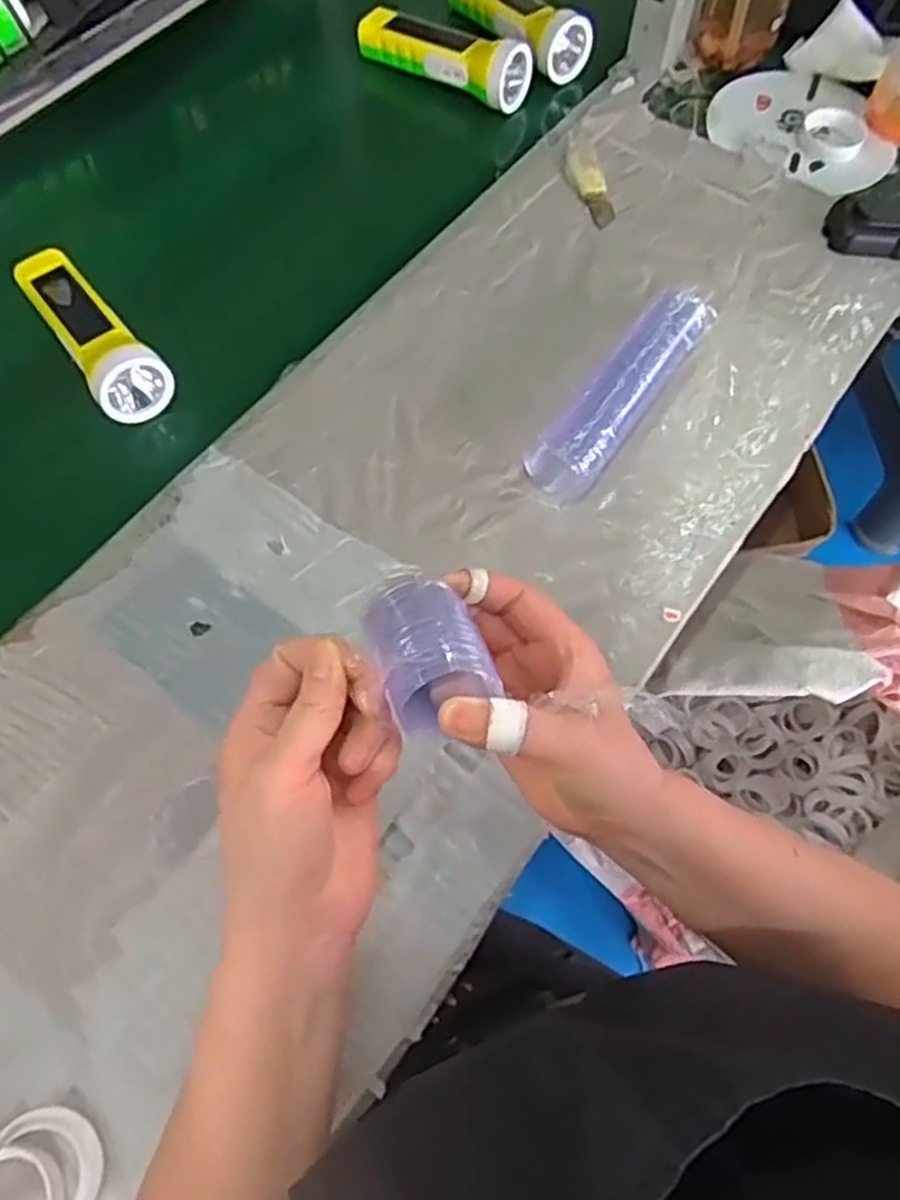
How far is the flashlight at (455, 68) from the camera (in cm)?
66.0
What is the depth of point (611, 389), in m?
0.516
